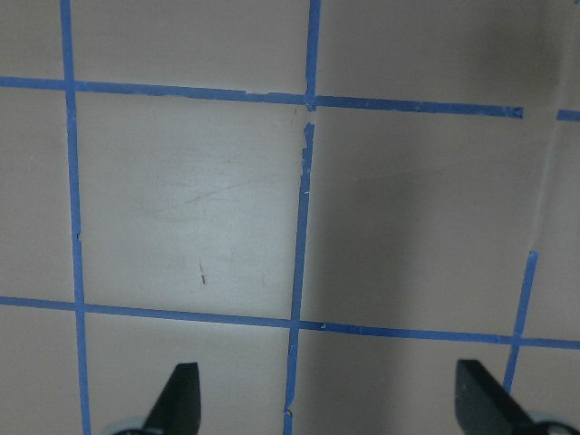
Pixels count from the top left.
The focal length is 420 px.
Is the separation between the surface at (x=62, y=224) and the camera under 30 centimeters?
No
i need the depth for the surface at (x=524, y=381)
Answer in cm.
About 47 centimeters
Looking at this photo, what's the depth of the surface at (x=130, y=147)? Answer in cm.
About 43 centimeters
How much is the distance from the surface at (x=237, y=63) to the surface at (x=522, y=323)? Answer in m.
About 0.40 meters
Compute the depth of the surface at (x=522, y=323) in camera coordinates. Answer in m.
About 0.45 meters
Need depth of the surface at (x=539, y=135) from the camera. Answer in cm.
About 41 centimeters
